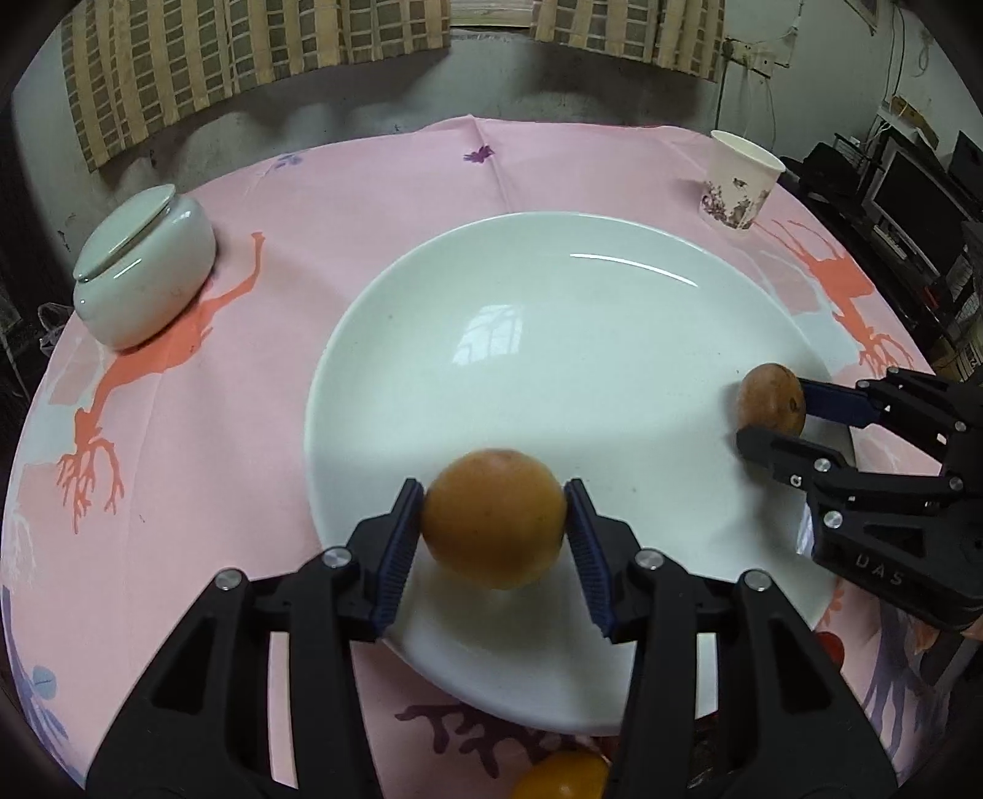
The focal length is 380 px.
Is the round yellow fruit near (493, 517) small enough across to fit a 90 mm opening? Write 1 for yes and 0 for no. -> 1
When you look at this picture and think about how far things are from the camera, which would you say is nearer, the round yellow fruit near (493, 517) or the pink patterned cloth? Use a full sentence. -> From the camera's viewpoint, the closer of the round yellow fruit near (493, 517) and the pink patterned cloth is the round yellow fruit.
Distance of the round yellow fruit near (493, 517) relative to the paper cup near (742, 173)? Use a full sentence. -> Going straight from the paper cup near (742, 173) to the round yellow fruit near (493, 517) covers 316 mm.
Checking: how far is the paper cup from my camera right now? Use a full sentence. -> The paper cup lies at roughly 218 mm from the camera.
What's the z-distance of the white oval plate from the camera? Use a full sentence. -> The picture puts the white oval plate at a depth of 189 mm.
